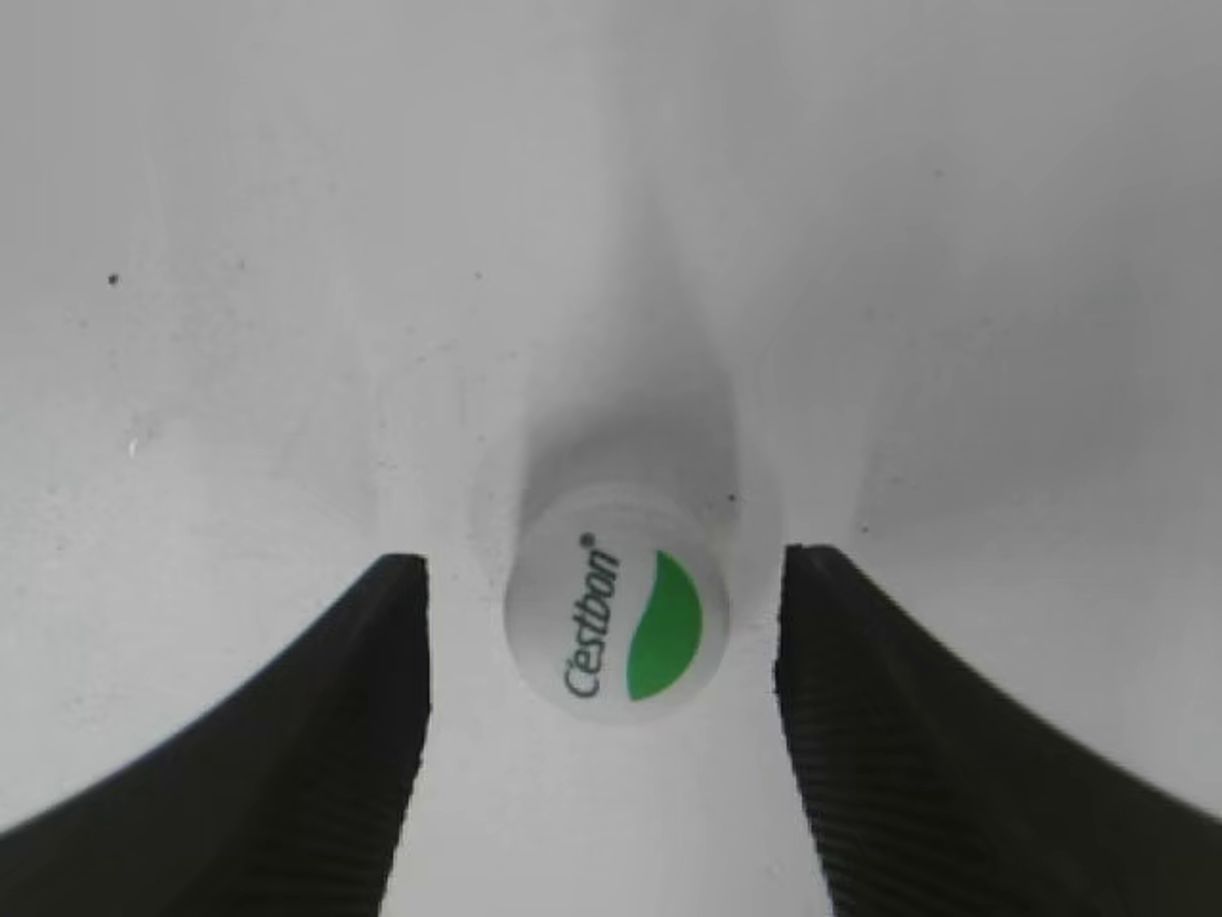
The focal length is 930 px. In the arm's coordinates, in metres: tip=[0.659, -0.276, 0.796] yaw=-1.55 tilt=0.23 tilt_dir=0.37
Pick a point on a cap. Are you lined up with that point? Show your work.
Cap: pixel (619, 595)
Spot straight below the gripper: (607, 618)
Error right in the image ≈ 0.002 m
Error up in the image ≈ 0.004 m
Image right, in the arm's axes = (cos(yaw), sin(yaw)) = (cos(-1.55), sin(-1.55)) = (0.021, -1.000)
Image up, in the arm's axes = (-sin(yaw), cos(yaw)) = (1.000, 0.021)
Move = error right × image right + error up × image up = 0.002 × (0.021, -1.000) + 0.004 × (1.000, 0.021) = (0.004, -0.002) m
Target = tip + move = (0.659, -0.276) + (0.004, -0.002) = (0.663, -0.278) m
Length of the move = √(0.004² + (-0.002)²) = 0.004 m
Lined up (within 0.02 m)? 0.004 < 0.02, so yes
